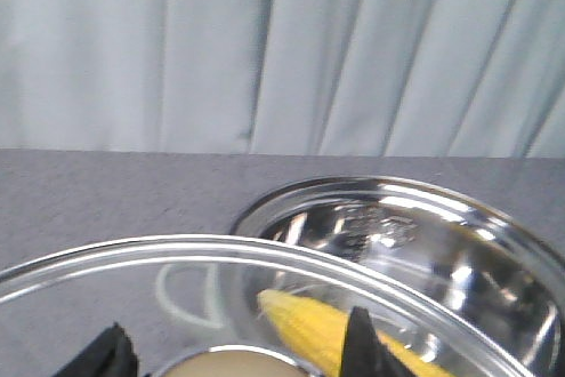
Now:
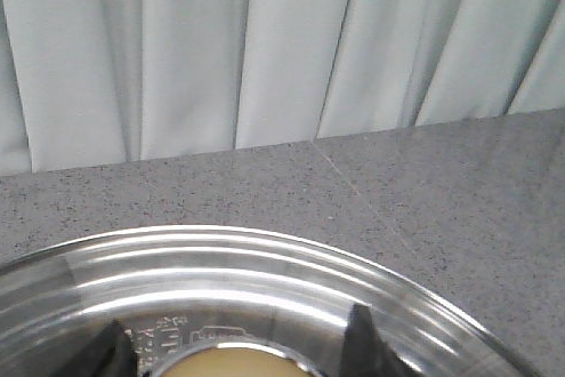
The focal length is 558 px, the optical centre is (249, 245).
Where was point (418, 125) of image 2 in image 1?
[529, 157]
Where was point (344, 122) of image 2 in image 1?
[468, 147]
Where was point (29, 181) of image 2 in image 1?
[247, 160]
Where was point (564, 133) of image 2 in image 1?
out of view
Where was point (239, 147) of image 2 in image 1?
[387, 156]
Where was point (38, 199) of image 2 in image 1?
[254, 171]
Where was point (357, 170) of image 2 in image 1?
[476, 181]
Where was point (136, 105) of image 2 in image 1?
[324, 118]
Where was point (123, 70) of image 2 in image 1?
[321, 93]
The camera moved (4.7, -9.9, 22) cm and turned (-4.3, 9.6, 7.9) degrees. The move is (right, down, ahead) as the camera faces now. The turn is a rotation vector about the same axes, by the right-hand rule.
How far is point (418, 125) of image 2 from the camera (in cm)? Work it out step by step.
Match in image 1: (529, 157)
Lens distortion: small
With the camera's turn undone = (529, 157) rotated by (4.3, -9.6, -7.9) degrees = (407, 91)
Parallax in y = 91 - 125 = -34 px
Pixels from centre = 91 - 245 = -154 px
Depth = (focal length * move down - pixels from centre * move ahead) / parallax = (558 * (-9.9) - (-154) * 22) / (-34) = (-5524.2 - (-3388)) / (-34) = -2136.2 / (-34) = 62.8 cm
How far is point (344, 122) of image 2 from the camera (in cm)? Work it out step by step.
Match in image 1: (468, 147)
Lens distortion: small
With the camera's turn undone = (468, 147) rotated by (4.3, -9.6, -7.9) degrees = (351, 87)
Parallax in y = 87 - 122 = -35 px
Pixels from centre = 87 - 245 = -158 px
Depth = (focal length * move down - pixels from centre * move ahead) / parallax = (558 * (-9.9) - (-158) * 22) / (-35) = (-5524.2 - (-3476)) / (-35) = -2048.2 / (-35) = 58.5 cm
